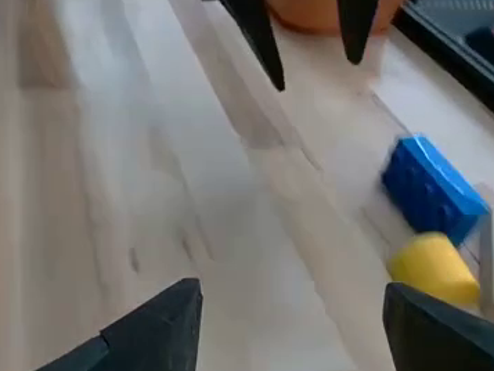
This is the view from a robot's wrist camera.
To grasp the blue block near (443, 206), the gripper must open about 3.9 cm.
At its longest, the blue block near (443, 206) measures roughly 6.2 cm.
From the lens, the blue block near (443, 206) is about 24.5 cm away.
